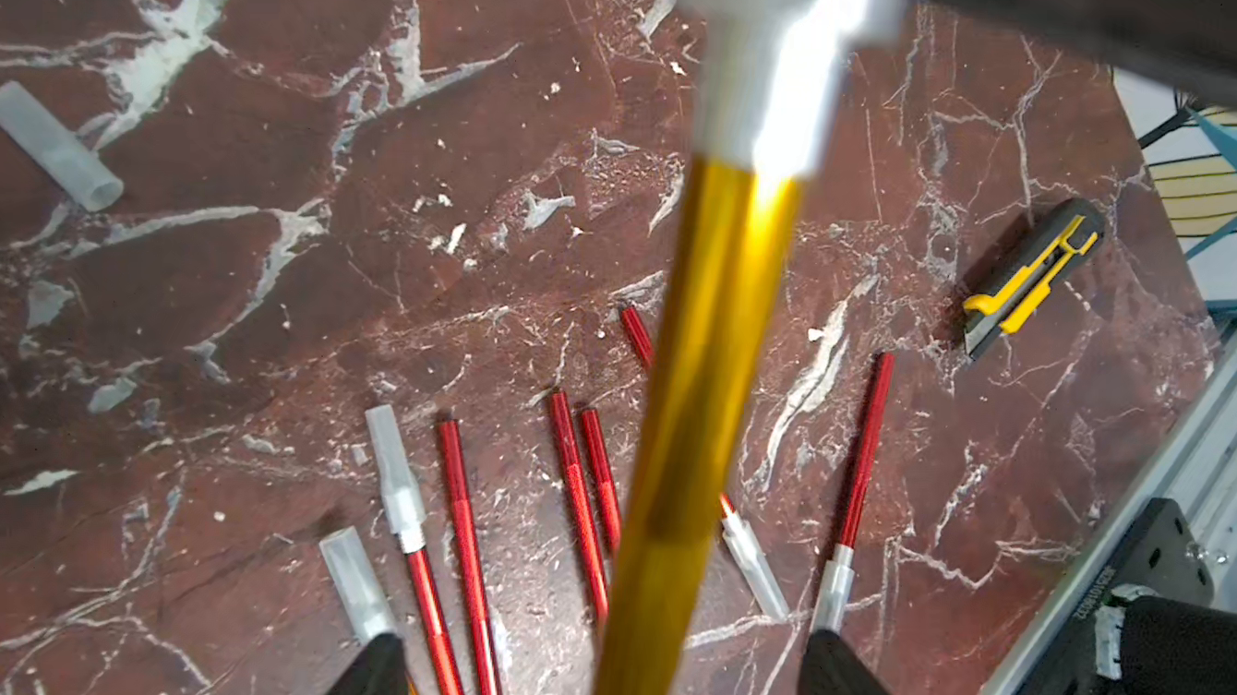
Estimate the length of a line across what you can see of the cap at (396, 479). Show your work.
Physical size ≈ 4.8 cm
Opposite edges: (376, 407), (416, 551)
Size in pixels = √((416 − 376)² + (551 − 407)²) = 149 px
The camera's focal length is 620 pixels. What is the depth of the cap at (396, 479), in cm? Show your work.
Distance = focal length × physical size ÷ size in pixels = 620 × 4.8 ÷ 149 = 20.0 cm
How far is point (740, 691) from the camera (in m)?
0.265
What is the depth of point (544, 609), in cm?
23.6
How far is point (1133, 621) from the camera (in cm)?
34.3
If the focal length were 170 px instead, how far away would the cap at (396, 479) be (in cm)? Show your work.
Distance = focal length × physical size ÷ size in pixels = 170 × 4.8 ÷ 149 = 5.5 cm
